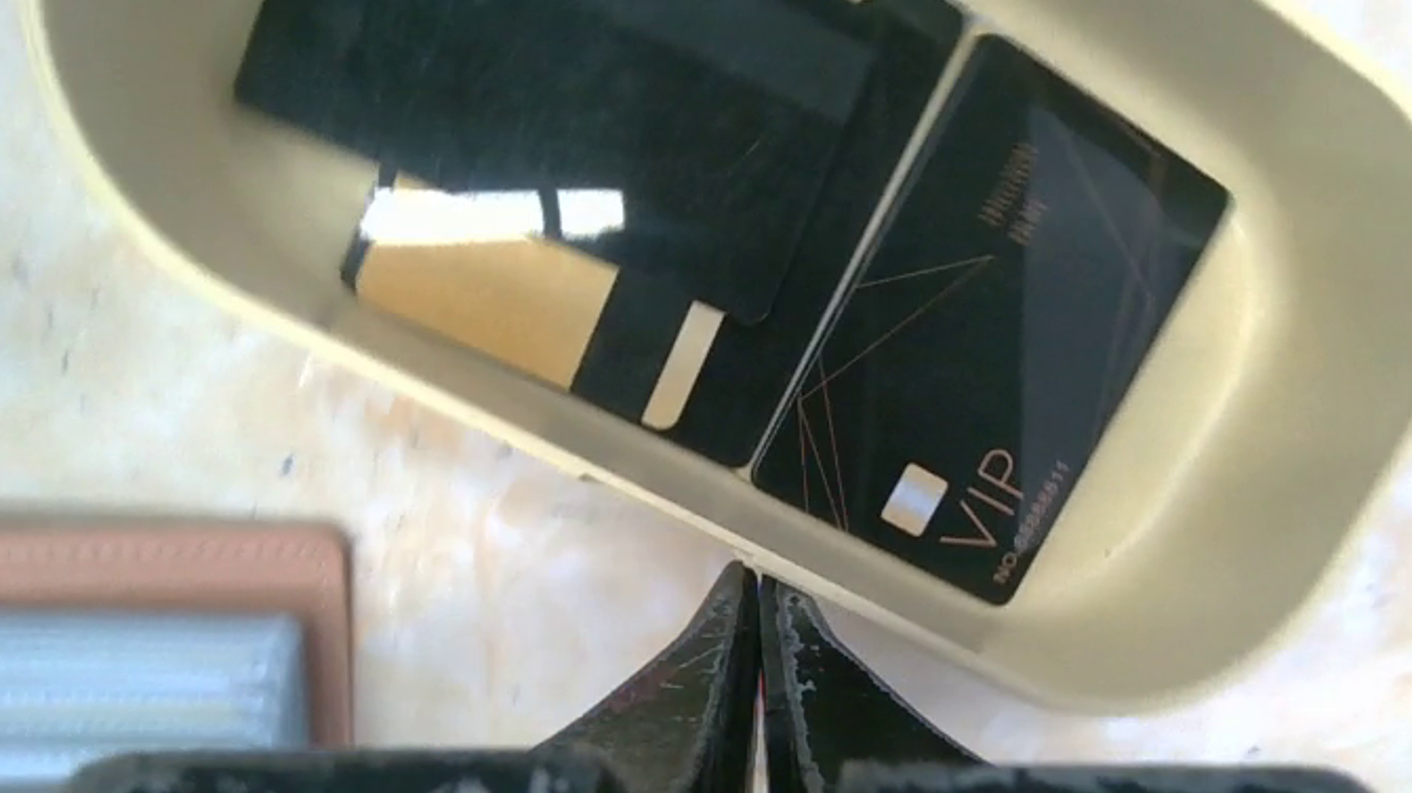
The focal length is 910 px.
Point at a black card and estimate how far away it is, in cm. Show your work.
Location: (1055, 221)
Endpoints: (880, 548), (1110, 110)
Span in the image = √((1110 - 880)² + (548 - 110)²) = 495 px
Actual span ≈ 8.5 cm
Distance from the camera = focal length × actual span / span in the image = 910 × 8.5 / 495 = 15.6 cm
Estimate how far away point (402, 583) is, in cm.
15.7
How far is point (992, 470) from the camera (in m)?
0.16
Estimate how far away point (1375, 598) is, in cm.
19.1
